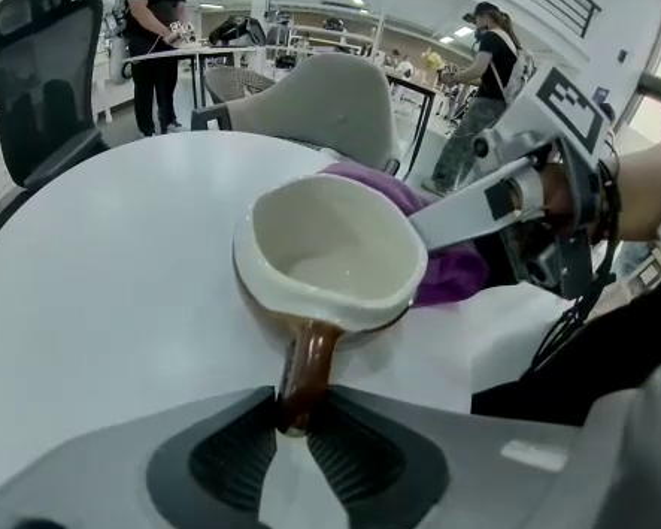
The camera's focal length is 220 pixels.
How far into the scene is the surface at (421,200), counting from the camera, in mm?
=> 152 mm
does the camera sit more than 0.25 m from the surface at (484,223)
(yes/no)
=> no
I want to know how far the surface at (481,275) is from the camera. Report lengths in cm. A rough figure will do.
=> 15 cm
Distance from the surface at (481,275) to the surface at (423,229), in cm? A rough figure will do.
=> 6 cm
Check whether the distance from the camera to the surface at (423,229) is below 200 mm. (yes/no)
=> yes
